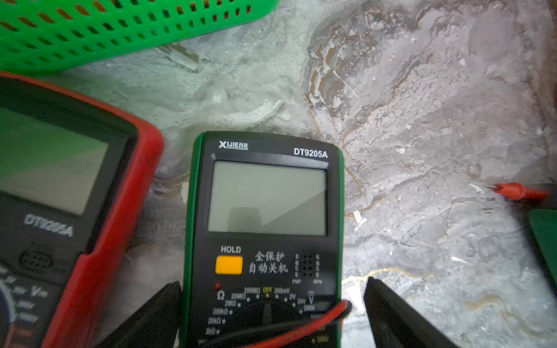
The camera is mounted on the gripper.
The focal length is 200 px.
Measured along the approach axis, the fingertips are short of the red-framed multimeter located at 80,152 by 3 cm.
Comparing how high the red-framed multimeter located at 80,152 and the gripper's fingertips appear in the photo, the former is higher.
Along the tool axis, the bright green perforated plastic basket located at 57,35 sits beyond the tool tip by 5 cm.
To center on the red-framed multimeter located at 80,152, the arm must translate left.
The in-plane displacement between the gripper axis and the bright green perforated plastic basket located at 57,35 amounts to 11 cm left and 10 cm up.
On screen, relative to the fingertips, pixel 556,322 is lower.
